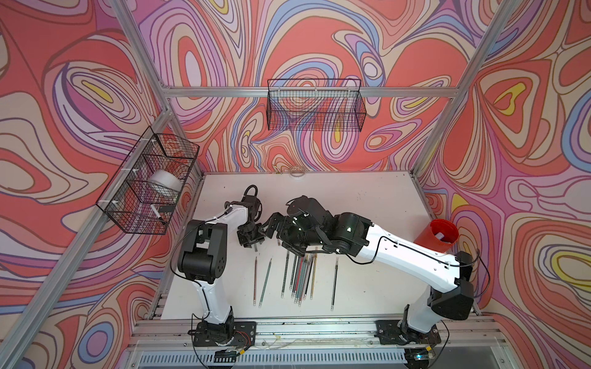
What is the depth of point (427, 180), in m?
1.173
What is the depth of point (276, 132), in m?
1.083
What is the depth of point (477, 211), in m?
0.838
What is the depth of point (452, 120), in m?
0.977
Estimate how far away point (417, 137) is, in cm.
110.6
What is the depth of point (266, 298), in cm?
82.6
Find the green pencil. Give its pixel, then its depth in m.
(261, 298), 0.822 m
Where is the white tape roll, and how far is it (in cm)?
(166, 178), 75.2 cm
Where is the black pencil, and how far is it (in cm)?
(333, 298), 82.2 cm
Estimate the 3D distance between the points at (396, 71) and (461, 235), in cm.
70.4
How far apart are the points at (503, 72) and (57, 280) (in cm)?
135.1
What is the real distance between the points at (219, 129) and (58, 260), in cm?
73.0
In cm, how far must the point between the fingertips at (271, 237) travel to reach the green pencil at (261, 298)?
31.2
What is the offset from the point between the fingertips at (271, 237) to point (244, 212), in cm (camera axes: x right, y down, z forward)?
-8.9, -7.0, 4.5
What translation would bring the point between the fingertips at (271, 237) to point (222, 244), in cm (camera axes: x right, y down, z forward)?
-9.9, -0.9, -13.1
